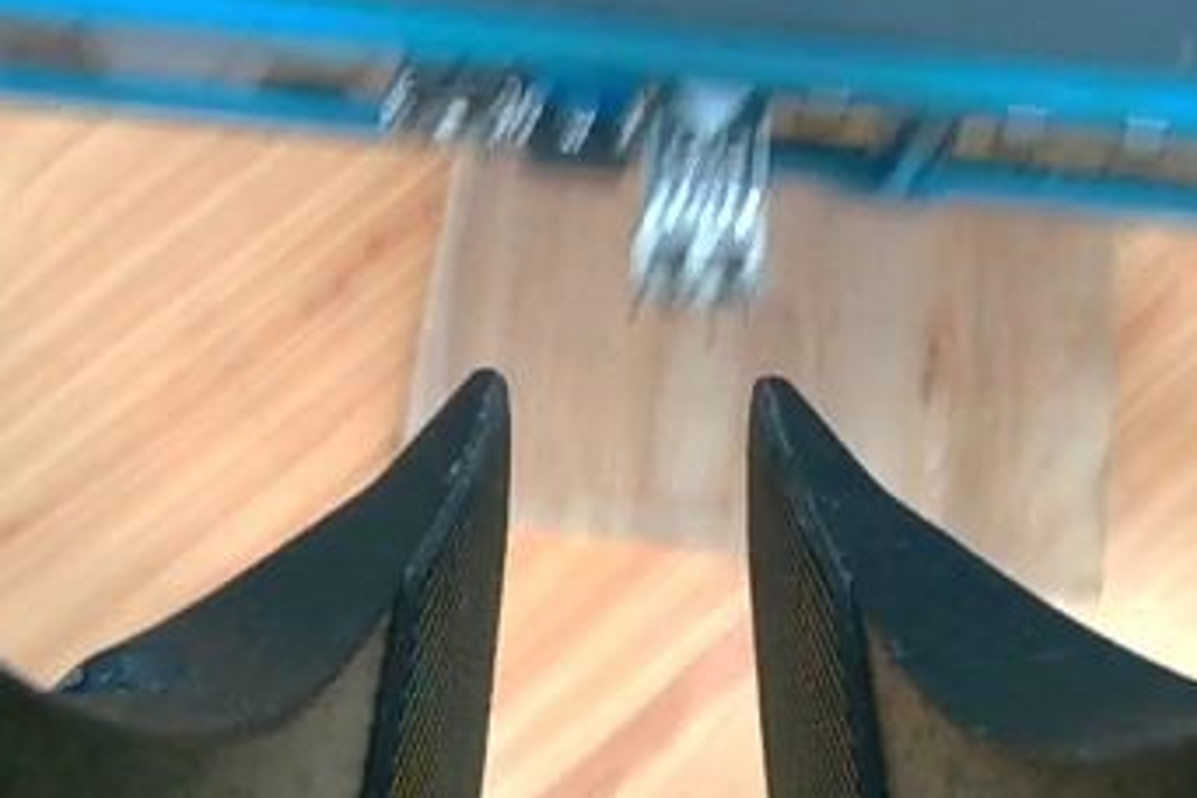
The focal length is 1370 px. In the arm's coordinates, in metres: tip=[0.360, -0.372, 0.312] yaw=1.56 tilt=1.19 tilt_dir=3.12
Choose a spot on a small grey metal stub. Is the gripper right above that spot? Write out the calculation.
Small grey metal stub: at (705, 215)
Going straight down, the gripper lands at: (622, 600)
Offset right in the image ≈ 0.008 m
Offset up in the image ≈ 0.021 m
Image right, in the arm's axes = (cos(yaw), sin(yaw)) = (cos(1.56), sin(1.56)) = (0.011, 1.000)
Image up, in the arm's axes = (-sin(yaw), cos(yaw)) = (-1.000, 0.011)
Move = offset right × image right + offset up × image up = 0.008 × (0.011, 1.000) + 0.021 × (-1.000, 0.011) = (-0.021, 0.008) m
Target = tip + move = (0.360, -0.372) + (-0.021, 0.008) = (0.339, -0.364) m
Length of the move = √((-0.021)² + 0.008²) = 0.022 m
Lined up (within 0.02 m)? 0.022 ≥ 0.02, so no
